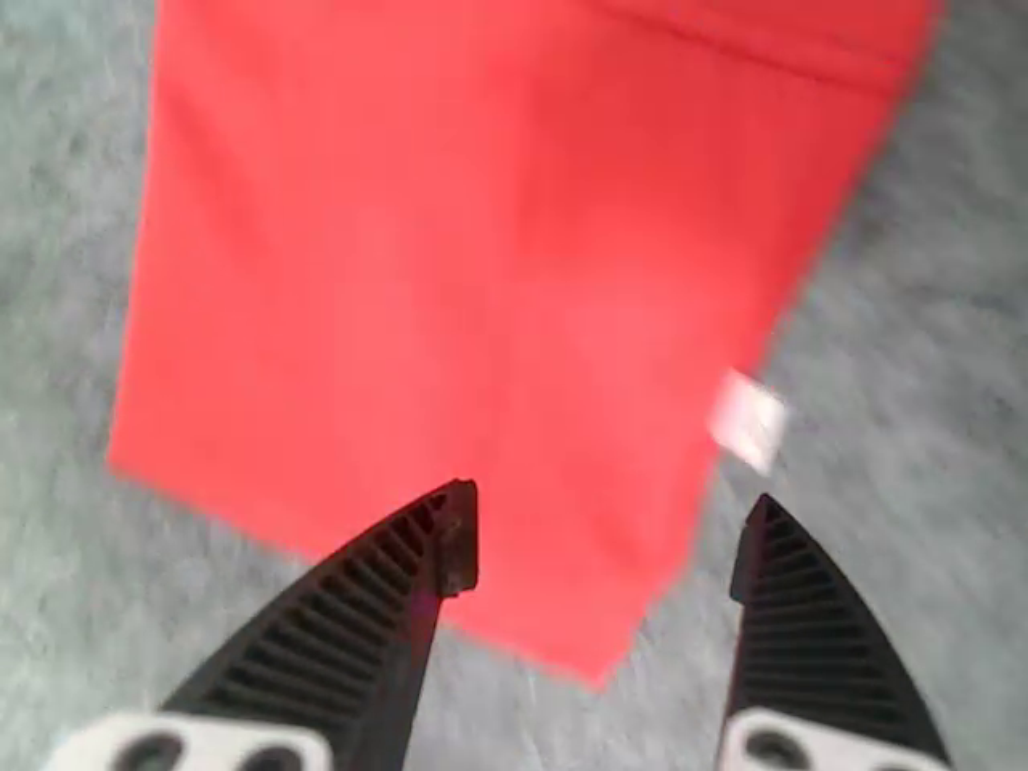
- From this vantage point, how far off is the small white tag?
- 187 mm.
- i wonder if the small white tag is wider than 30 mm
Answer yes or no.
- No.
